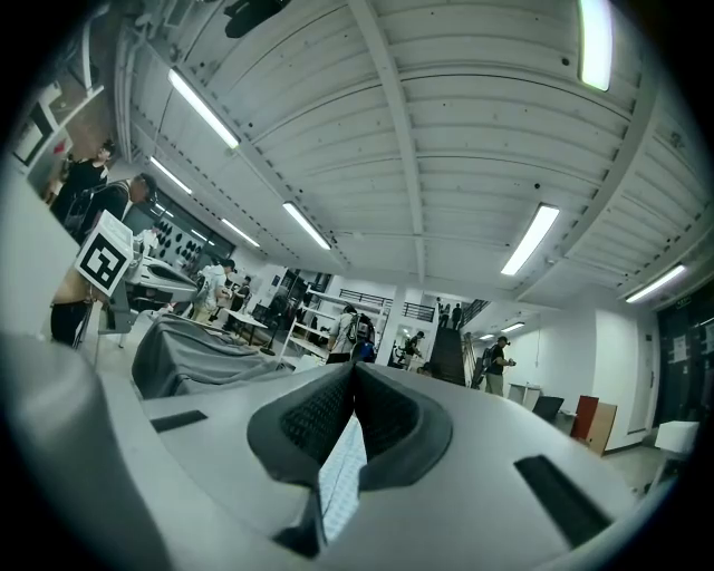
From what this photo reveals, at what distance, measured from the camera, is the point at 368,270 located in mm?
4249

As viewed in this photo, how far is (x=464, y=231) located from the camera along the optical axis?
2031 millimetres

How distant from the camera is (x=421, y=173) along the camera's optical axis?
5.041ft

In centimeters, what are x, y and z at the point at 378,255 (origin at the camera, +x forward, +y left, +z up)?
(350.8, -45.3, 53.9)

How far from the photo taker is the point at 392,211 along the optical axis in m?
2.218

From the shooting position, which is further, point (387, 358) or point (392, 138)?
point (387, 358)

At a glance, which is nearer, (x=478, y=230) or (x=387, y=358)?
(x=478, y=230)

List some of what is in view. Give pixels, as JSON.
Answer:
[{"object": "grey garment", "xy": [195, 350]}]

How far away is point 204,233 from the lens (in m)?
4.062

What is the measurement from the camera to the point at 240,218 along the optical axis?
147.22 inches

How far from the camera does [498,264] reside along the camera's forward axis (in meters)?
2.337

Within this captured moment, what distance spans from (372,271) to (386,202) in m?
2.250

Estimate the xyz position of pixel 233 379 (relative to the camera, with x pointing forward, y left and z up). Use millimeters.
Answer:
(436, 409, -326)

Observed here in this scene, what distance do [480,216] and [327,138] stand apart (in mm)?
1976

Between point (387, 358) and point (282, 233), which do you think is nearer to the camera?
point (387, 358)

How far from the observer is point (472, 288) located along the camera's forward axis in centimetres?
314.0

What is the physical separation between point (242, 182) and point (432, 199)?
10.277 feet

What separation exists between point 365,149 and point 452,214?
4.228 feet
